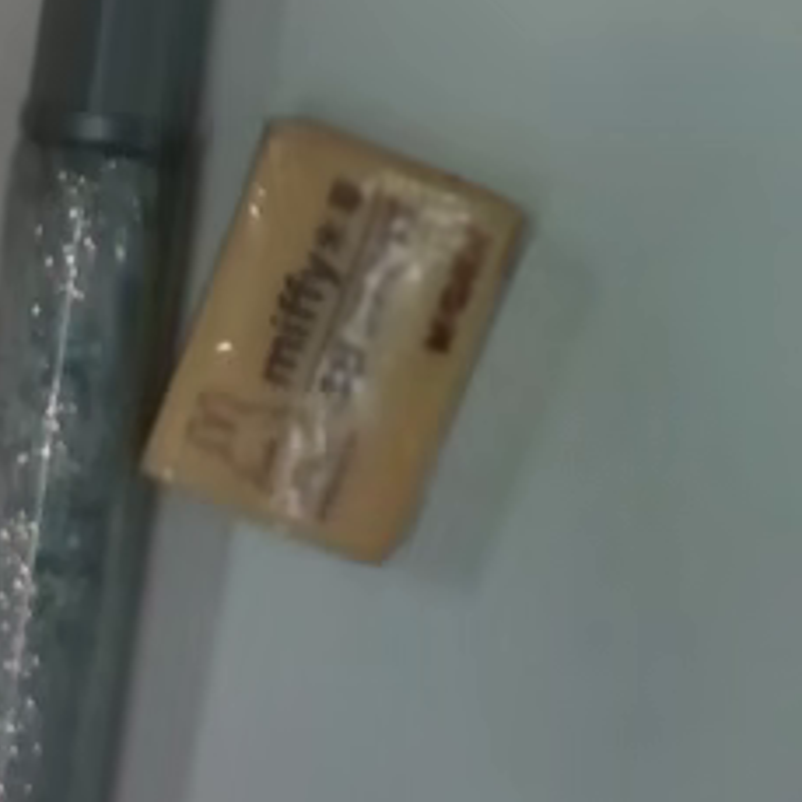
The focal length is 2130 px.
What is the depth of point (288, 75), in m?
0.184
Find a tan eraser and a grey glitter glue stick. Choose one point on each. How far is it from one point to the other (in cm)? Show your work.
Tan eraser: pixel (334, 337), depth ≈ 17.3 cm
Grey glitter glue stick: pixel (96, 194), depth ≈ 17.4 cm
Offset across the image ≈ 2.3 cm
Depth offset = 17.4 − 17.3 = 0.1 cm
Straight-line distance = √(offset across the image² + depth offset²) = √(2.3² + 0.1²) = 2.3 cm
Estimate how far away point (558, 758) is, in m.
0.187
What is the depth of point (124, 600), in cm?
18.5
